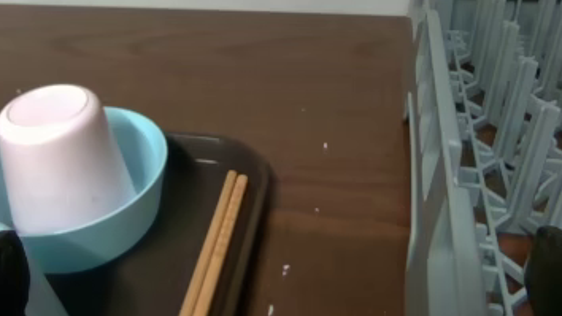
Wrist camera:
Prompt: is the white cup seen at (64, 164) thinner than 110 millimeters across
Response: Yes

